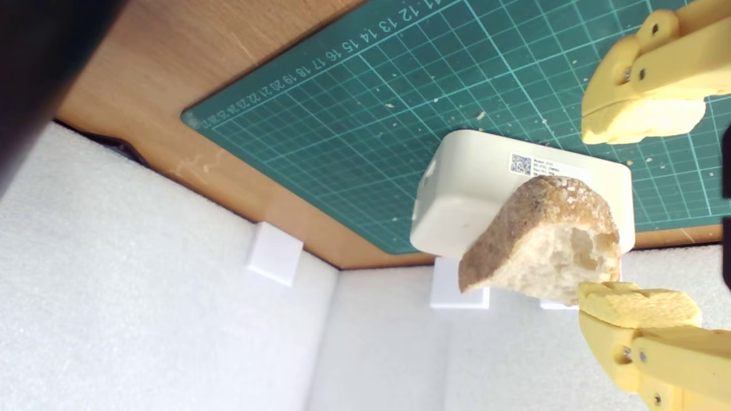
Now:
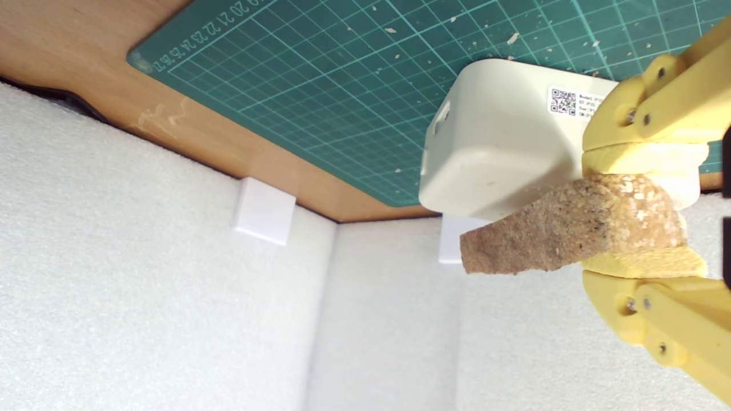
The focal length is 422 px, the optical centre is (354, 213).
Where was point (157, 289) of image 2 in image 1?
[175, 316]
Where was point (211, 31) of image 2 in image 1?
[253, 100]
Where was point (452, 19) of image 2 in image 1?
[435, 100]
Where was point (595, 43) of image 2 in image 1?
[543, 121]
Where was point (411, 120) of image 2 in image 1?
[405, 175]
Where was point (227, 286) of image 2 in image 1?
[236, 319]
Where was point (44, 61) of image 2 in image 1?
[107, 114]
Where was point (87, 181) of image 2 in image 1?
[127, 216]
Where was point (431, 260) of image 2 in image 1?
[423, 305]
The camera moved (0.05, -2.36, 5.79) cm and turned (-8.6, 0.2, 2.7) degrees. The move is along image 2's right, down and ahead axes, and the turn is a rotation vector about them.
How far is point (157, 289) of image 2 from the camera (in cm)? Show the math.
Match in image 1: (175, 316)
Lens distortion: small
With the camera's turn undone = (175, 316) rotated by (8.6, -0.2, -2.7) degrees = (181, 259)
Parallax in y = 259 - 289 = -30 px
Pixels from centre = 259 - 213 = 46 px
Depth = (focal length * move down - pixels from centre * move ahead) / parallax = (422 * (-2.36) - 46 * 5.79) / (-30) = (-995.92 - 266.34) / (-30) = -1262.26 / (-30) = 42.1 cm
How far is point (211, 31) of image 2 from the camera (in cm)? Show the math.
Match in image 1: (253, 100)
Lens distortion: small
With the camera's turn undone = (253, 100) rotated by (8.6, -0.2, -2.7) degrees = (239, 34)
Parallax in x = 239 - 211 = 28 px
Pixels from centre = 239 - 354 = -115 px
Depth = (focal length * move right - pixels from centre * move ahead) / parallax = (422 * 0.05 - (-115) * 5.79) / 28 = (21.1 - (-665.85)) / 28 = 686.95 / 28 = 24.5 cm
